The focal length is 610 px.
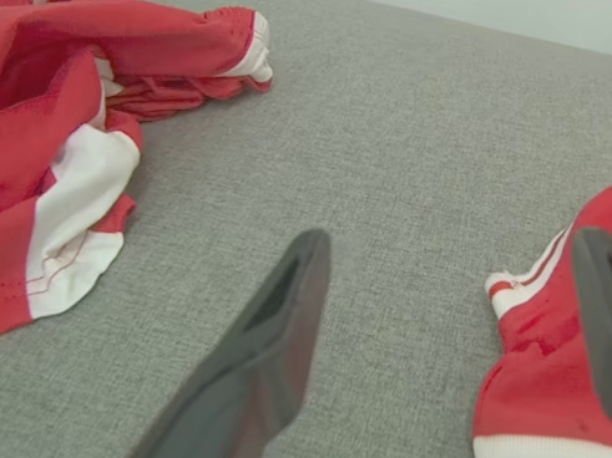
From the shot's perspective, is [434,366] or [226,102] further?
[226,102]

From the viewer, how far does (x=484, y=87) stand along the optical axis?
1.110 feet

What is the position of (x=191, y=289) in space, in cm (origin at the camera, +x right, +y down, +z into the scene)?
(-3.9, 2.2, 22.7)

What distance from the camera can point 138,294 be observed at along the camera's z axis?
227mm

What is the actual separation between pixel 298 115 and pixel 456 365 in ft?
0.526

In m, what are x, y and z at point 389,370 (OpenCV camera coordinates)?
(0.028, 0.047, 0.198)

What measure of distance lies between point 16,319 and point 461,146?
0.639 ft

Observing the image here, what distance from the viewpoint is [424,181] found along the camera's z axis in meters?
0.265

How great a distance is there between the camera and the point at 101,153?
0.238m

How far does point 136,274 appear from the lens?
9.17 inches

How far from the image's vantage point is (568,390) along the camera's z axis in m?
0.170

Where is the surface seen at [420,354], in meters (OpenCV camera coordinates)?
(0.039, 0.043, 0.201)

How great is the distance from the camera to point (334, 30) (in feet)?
1.303

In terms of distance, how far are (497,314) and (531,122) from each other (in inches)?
5.77

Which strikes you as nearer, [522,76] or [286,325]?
[286,325]

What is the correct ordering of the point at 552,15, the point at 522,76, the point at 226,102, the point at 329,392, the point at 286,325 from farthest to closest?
1. the point at 552,15
2. the point at 522,76
3. the point at 226,102
4. the point at 329,392
5. the point at 286,325

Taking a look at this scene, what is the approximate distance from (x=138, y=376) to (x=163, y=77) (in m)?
0.146

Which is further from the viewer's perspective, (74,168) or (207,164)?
(207,164)

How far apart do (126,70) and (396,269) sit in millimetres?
151

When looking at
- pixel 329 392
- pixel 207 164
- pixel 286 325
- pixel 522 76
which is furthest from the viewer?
pixel 522 76

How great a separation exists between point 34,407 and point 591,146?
0.862 ft

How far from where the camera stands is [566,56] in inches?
15.49

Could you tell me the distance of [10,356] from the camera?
0.214 meters
